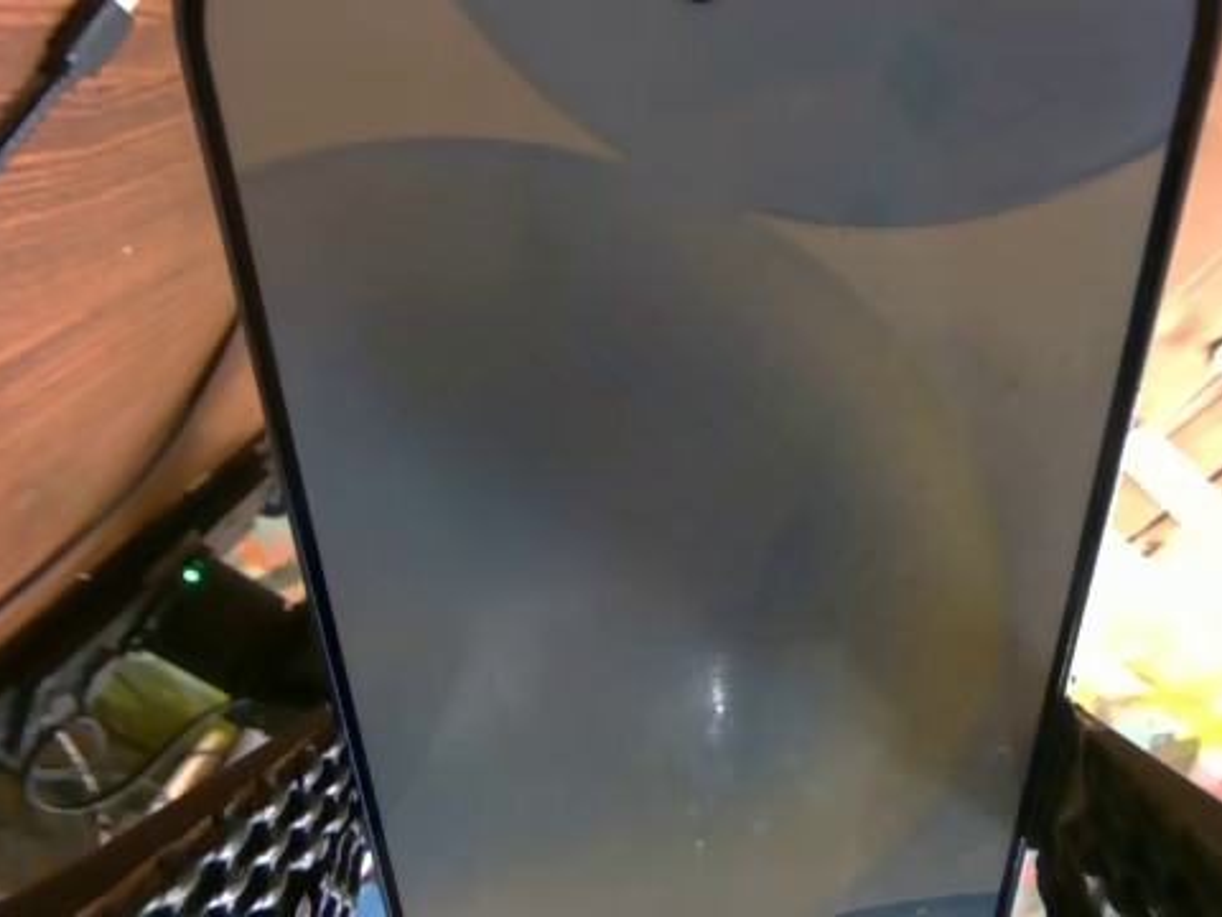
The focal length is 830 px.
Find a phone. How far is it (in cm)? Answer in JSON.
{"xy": [698, 263], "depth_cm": 6.4}
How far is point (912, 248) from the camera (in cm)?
6.3
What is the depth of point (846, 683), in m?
0.081
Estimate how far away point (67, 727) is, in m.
0.428
